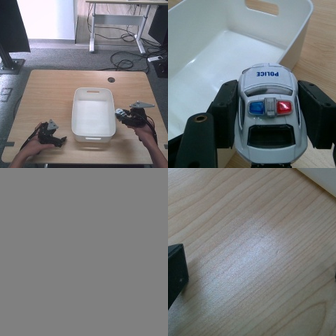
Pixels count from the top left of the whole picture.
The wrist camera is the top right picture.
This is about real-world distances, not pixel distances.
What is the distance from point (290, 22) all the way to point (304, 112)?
19.7 centimetres

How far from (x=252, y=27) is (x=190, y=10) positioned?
11.5cm

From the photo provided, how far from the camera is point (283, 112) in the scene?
0.080 m

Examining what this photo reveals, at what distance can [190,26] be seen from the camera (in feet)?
0.893

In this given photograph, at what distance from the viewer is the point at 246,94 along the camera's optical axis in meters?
0.087

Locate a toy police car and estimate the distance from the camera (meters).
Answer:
[269, 105], 0.080 meters

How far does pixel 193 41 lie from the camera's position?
28.9 centimetres

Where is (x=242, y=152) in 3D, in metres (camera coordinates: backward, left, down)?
(-0.078, 0.005, 0.035)

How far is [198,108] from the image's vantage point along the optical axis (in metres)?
0.242

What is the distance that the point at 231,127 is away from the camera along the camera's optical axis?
0.076 metres

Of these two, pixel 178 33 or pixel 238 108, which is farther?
pixel 178 33

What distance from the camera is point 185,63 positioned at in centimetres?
29.3

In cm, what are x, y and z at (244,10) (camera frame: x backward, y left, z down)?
(-28.4, 1.4, -13.7)

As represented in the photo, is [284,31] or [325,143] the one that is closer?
[325,143]

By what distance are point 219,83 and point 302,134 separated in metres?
0.201

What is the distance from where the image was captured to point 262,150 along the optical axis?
7.4 cm

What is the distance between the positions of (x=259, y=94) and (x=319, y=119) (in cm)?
3.4

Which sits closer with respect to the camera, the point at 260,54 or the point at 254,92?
the point at 254,92
